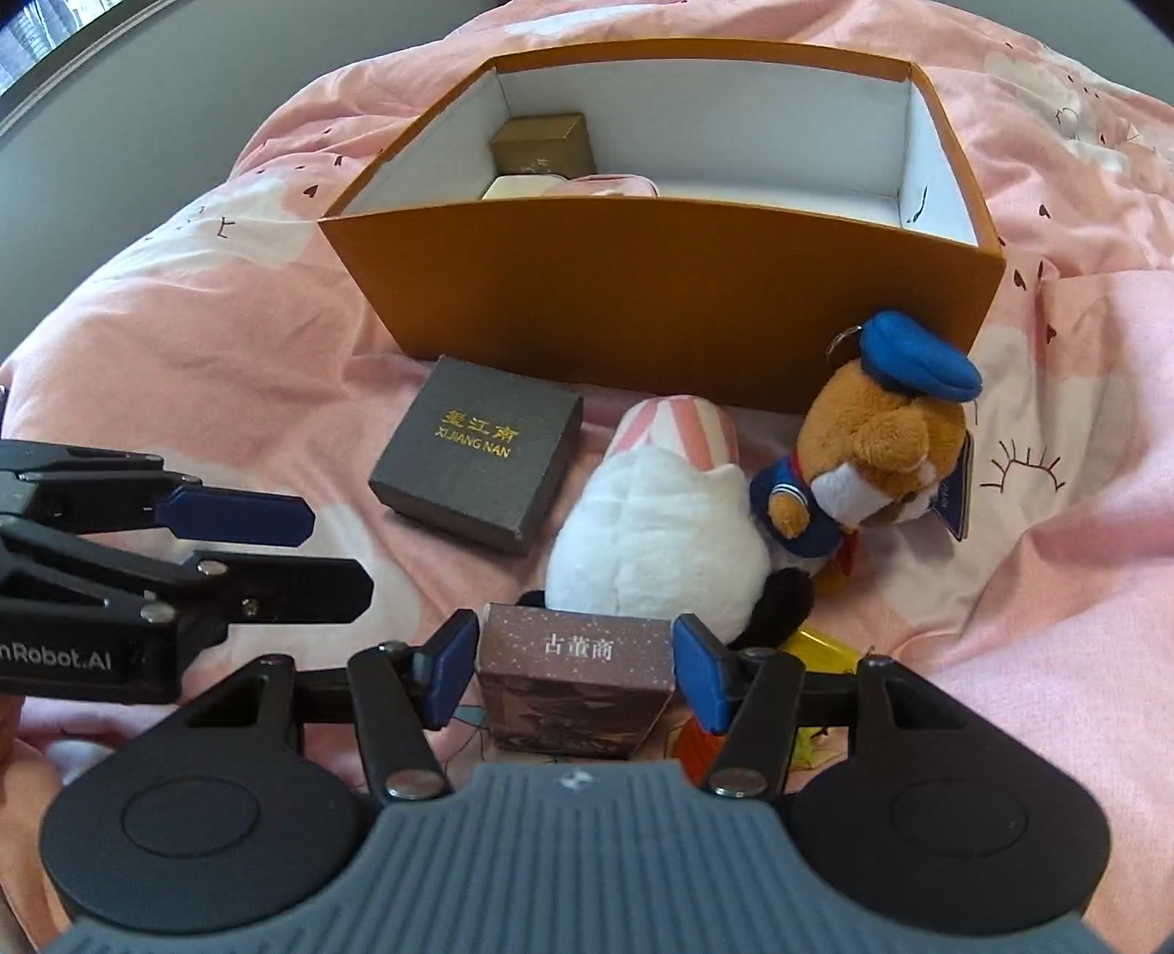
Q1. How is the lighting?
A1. Soft indoor daylight

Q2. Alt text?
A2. Grippers, plush toys and boxes on a pink bed cover.

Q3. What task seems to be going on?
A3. Packing items into a box

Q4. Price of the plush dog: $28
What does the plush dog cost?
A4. $28

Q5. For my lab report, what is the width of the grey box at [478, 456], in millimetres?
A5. 78

